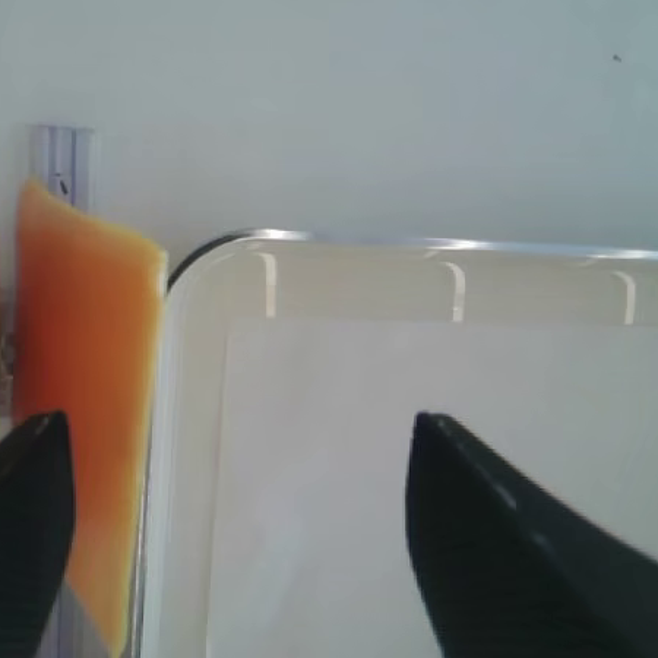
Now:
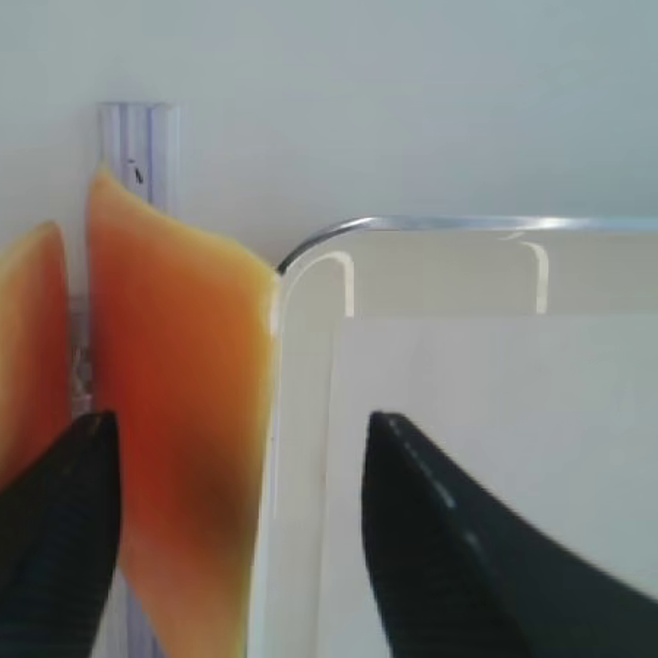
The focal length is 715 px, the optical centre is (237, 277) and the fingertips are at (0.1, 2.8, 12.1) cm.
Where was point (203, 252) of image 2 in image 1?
[111, 239]
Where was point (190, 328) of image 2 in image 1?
[99, 300]
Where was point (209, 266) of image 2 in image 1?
[114, 250]
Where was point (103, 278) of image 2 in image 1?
[28, 272]
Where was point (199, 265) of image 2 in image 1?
[107, 249]
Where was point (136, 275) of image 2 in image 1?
[58, 263]
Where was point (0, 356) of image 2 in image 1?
out of view
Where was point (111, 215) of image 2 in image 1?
[38, 217]
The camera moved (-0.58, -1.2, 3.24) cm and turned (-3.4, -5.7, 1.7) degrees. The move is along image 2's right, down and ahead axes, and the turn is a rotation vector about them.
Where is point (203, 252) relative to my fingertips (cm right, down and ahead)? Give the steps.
In image 1: (111, 239)
Lens distortion: small
With the camera's turn undone = (111, 239) rotated by (3.4, 5.7, -1.7) degrees = (181, 200)
Shift in y = 200 - 252 = -52 px
Pixels from centre = 200 - 277 = -77 px
Depth = (focal length * move down - pixels from centre * move ahead) / shift = (715 * (-1.2) - (-77) * 3.24) / (-52) = (-858 - (-249.48)) / (-52) = -608.52 / (-52) = 11.7 cm
Right of the camera = (x - centre x) * depth / focal length = (203 - 237) * 11.7 / 715 = -0.6 cm
Down from the camera = (y - centre y) * depth / focal length = (252 - 277) * 11.7 / 715 = -0.4 cm
From the fingertips = (right, down, depth) - fingertips = (-0.6, -0.4, 11.7) - (0.1, 2.8, 12.1) = (-0.7, -3.2, -0.4) cm
Between the fingers? no
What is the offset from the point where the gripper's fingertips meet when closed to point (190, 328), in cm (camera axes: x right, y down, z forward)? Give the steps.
In image 1: (99, 300)
Lens distortion: small
With the camera's turn undone = (99, 300) rotated by (3.4, 5.7, -1.7) degrees = (172, 260)
Shift in y = 260 - 328 = -68 px
Pixels from centre = 260 - 277 = -17 px
Depth = (focal length * move down - pixels from centre * move ahead) / shift = (715 * (-1.2) - (-17) * 3.24) / (-68) = (-858 - (-55.08)) / (-68) = -802.92 / (-68) = 11.8 cm
Right of the camera = (x - centre x) * depth / focal length = (190 - 237) * 11.8 / 715 = -0.8 cm
Down from the camera = (y - centre y) * depth / focal length = (328 - 277) * 11.8 / 715 = 0.8 cm
From the fingertips = (right, down, depth) - fingertips = (-0.8, 0.8, 11.8) - (0.1, 2.8, 12.1) = (-0.9, -2.0, -0.3) cm
Between the fingers? no
